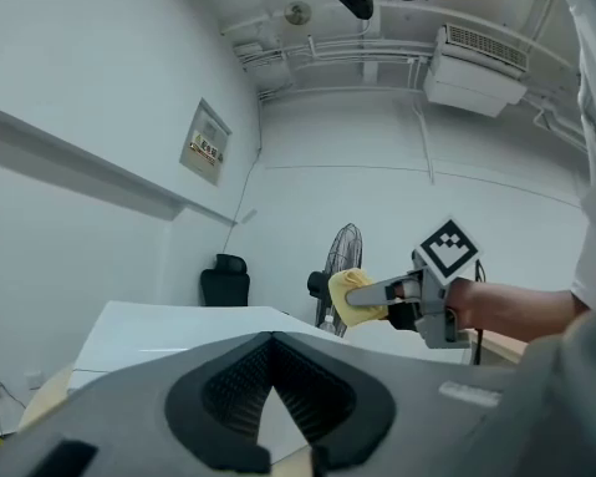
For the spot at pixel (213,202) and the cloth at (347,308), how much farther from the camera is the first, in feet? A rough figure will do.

Close to 4 ft.

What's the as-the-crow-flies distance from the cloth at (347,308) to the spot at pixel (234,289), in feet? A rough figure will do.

About 5 ft apart.

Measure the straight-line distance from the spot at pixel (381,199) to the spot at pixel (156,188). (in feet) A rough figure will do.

approx 6 ft

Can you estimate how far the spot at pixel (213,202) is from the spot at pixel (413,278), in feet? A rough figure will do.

Straight line: 5 ft.

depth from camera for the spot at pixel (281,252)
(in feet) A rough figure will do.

Somewhere near 6 ft.

